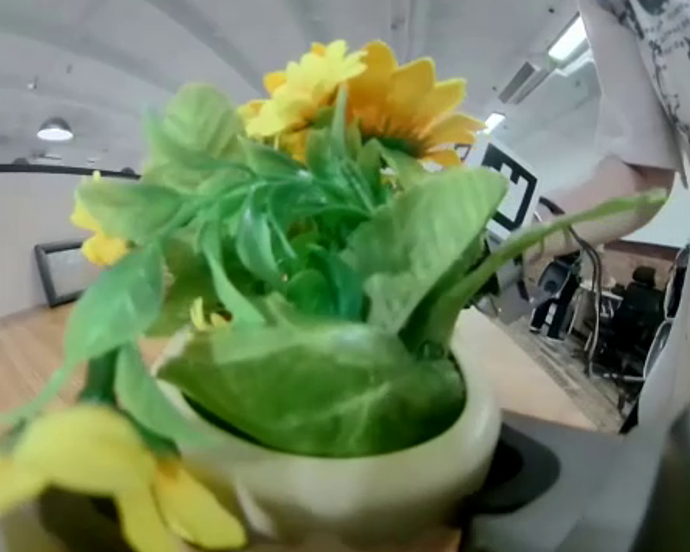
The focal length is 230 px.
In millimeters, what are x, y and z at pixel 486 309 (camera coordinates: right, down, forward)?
(129, 29, 199)

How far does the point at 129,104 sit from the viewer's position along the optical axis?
9.183 feet

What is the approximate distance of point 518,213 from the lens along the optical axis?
5.76 inches

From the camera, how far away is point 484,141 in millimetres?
141

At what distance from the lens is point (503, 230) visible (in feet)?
0.488

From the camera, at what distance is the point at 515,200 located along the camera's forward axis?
145mm

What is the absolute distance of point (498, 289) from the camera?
0.165 metres

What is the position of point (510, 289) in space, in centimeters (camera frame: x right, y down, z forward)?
(13.3, 0.9, 17.0)

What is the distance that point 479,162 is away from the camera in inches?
5.67

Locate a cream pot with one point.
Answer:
(341, 483)

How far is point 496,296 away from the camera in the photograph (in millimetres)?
174
